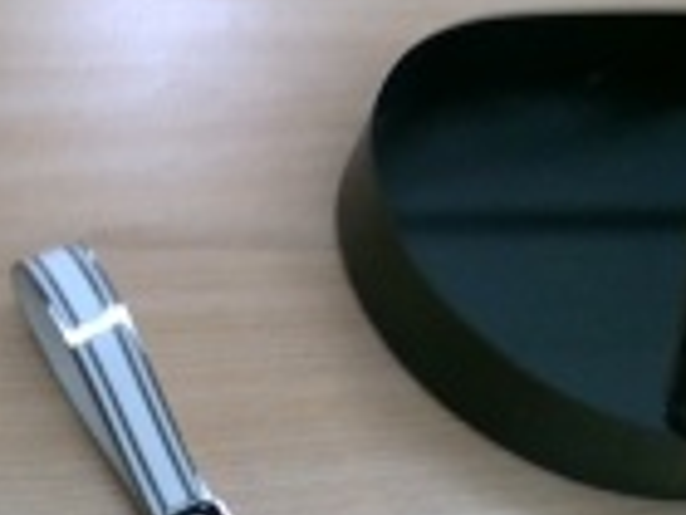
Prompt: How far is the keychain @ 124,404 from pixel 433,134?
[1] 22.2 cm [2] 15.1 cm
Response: 2

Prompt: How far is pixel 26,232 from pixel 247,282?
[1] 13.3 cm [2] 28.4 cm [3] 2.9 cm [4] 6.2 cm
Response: 4

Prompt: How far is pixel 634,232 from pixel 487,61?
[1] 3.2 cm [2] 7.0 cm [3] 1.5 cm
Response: 2

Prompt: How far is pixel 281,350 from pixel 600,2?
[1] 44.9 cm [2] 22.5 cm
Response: 2

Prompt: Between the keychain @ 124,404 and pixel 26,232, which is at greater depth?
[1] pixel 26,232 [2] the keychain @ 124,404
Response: 1

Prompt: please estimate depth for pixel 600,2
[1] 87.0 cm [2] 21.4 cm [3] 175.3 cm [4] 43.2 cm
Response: 4

